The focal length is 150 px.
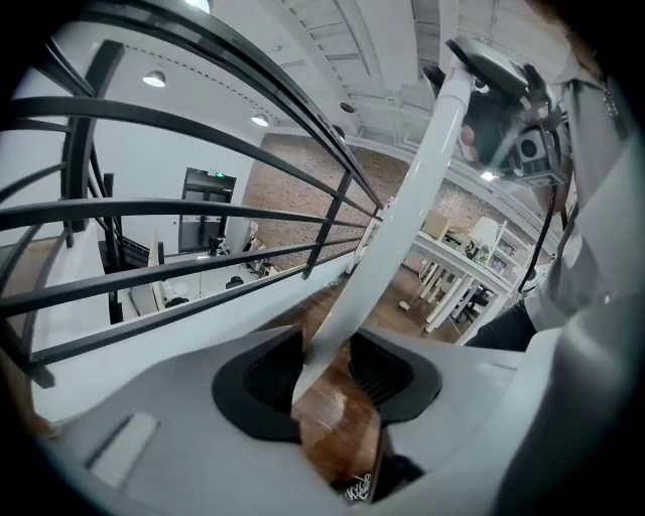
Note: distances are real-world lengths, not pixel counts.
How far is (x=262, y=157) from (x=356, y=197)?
12.434 feet

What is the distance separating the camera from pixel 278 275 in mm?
836

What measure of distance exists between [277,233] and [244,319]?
4804 millimetres

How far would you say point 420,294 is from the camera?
2.100 meters

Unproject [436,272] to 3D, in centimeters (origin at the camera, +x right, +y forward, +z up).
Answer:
(168.6, 193.4, -28.9)

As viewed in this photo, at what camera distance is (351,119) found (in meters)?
2.875

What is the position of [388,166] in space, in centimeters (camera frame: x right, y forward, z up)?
(163.6, 333.0, 216.8)

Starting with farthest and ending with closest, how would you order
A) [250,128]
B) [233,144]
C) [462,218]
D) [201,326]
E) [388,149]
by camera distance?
[250,128] → [388,149] → [462,218] → [201,326] → [233,144]

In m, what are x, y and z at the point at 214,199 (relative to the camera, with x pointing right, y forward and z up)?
(-4.176, 4.907, 2.080)

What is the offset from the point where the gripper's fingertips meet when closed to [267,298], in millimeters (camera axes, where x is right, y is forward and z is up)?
(-305, 656, -191)

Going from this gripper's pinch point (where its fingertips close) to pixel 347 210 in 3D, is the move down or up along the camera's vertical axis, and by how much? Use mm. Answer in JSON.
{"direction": "up", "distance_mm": 1216}

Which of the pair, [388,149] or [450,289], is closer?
[450,289]

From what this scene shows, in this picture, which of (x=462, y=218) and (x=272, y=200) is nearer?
(x=462, y=218)

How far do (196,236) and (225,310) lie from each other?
639.2 centimetres

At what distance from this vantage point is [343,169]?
386.3cm

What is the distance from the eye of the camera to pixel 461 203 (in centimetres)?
268.4

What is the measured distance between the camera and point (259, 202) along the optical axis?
5410 mm

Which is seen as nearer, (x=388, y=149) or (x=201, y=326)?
(x=201, y=326)

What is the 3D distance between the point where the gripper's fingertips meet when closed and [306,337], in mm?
799

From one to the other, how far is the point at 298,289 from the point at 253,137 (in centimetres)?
636.0

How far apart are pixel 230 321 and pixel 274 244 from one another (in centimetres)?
494.5

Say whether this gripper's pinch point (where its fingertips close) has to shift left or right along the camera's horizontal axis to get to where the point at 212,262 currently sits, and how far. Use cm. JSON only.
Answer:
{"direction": "left", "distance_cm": 35.7}

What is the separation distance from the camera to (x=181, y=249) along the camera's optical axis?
4.590m

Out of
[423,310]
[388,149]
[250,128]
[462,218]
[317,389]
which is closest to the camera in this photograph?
[317,389]

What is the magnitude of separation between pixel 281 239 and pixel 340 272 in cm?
384.9

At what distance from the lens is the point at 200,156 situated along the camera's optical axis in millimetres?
3563

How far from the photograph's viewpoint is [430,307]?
1.866m
